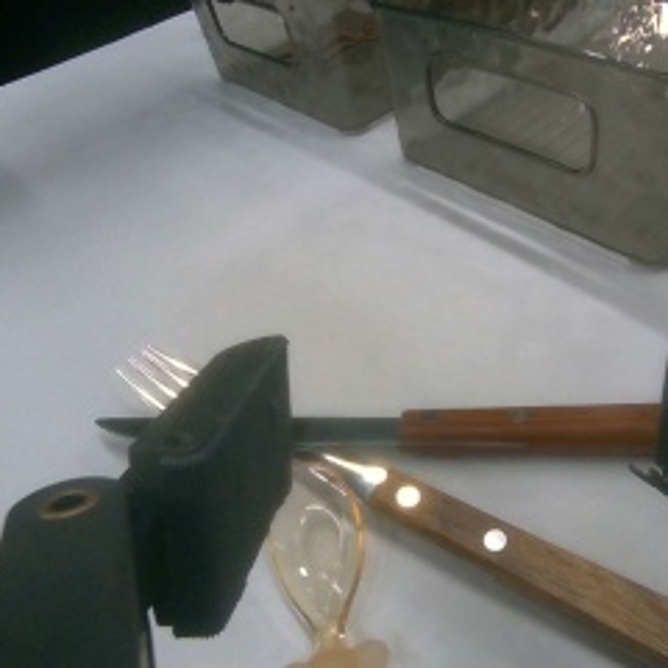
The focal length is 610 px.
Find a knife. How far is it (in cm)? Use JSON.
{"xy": [610, 427], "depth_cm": 17.7}
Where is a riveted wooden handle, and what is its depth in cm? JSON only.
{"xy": [661, 630], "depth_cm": 14.1}
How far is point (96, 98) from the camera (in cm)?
41.6
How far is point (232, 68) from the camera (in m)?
0.386
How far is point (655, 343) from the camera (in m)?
0.209
